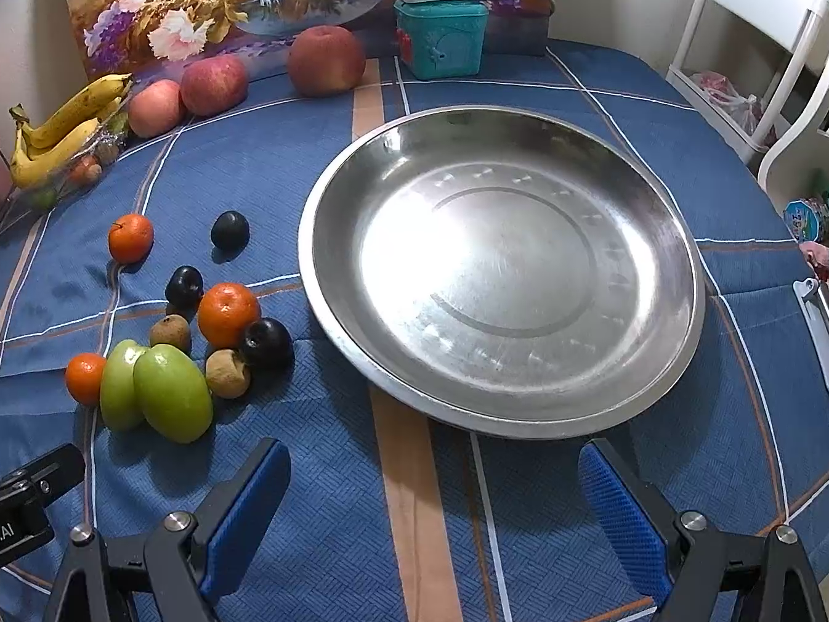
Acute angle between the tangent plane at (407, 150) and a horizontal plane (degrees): 53
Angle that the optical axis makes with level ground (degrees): 61
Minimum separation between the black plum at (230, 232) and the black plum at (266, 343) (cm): 7.8
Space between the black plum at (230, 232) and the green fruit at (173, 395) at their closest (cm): 8.7
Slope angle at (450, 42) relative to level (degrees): 89
